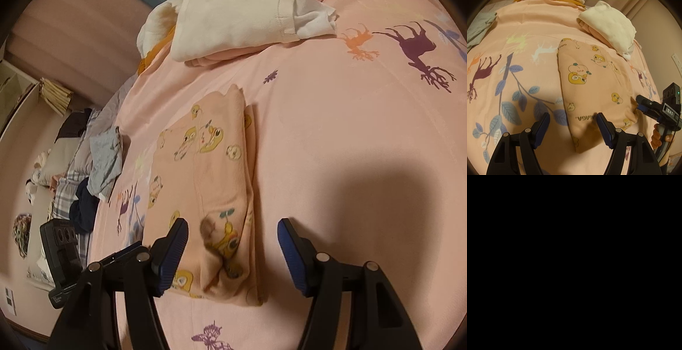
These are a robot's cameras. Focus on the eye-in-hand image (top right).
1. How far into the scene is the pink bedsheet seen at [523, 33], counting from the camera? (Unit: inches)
Approximately 6.7 in
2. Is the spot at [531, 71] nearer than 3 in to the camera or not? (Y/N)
N
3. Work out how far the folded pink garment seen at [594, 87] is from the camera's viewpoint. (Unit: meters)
Approximately 0.143 m
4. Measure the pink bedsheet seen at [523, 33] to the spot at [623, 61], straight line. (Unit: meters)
Approximately 0.399 m
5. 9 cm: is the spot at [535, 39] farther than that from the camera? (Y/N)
Y
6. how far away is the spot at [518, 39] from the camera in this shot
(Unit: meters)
Approximately 0.155 m
